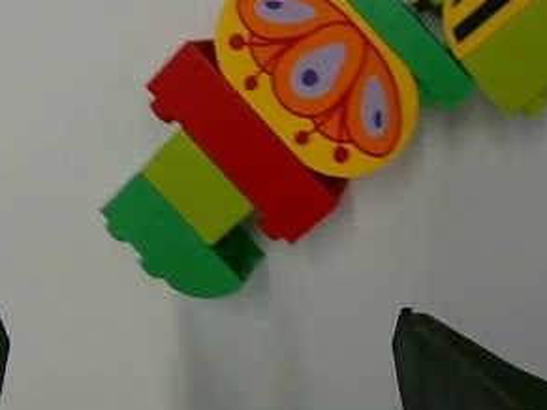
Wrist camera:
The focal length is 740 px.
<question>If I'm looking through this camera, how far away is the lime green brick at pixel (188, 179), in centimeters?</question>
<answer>21.8 cm, roughly.</answer>
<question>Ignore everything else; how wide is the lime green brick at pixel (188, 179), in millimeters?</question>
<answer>That'd be about 18 mm.</answer>
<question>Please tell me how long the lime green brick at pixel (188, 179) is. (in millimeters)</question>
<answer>Around 31 mm long.</answer>
